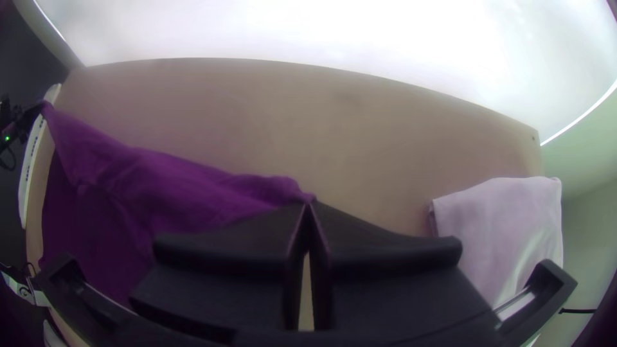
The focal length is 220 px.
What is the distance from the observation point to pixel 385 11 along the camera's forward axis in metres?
0.31

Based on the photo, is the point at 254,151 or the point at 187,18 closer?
the point at 254,151

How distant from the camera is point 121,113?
25.4 centimetres

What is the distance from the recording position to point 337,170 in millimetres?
206

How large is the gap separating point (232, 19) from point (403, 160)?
35.7 centimetres

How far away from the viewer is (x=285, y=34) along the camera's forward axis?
0.32 metres

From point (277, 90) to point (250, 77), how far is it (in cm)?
4.2

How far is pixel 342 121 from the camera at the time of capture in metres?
0.22

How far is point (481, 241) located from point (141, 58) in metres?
0.58

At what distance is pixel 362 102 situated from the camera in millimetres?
231

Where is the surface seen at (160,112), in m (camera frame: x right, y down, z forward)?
(-0.200, -0.046, 0.245)

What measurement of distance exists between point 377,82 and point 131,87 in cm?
38.0

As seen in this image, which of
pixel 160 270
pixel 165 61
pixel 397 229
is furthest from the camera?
pixel 165 61

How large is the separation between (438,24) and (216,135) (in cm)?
38.6

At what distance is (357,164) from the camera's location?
0.21 meters

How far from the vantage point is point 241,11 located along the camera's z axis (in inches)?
13.18

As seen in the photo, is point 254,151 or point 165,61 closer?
point 254,151

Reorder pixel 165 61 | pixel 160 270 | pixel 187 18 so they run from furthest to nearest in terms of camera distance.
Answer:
pixel 187 18 → pixel 165 61 → pixel 160 270

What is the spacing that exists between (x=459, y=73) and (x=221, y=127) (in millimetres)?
397

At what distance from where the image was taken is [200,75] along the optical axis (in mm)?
262

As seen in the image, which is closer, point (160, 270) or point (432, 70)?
point (160, 270)

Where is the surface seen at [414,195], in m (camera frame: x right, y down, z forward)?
(0.102, 0.046, 0.192)

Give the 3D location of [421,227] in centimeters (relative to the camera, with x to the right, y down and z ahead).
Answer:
(10.6, 7.6, 18.1)
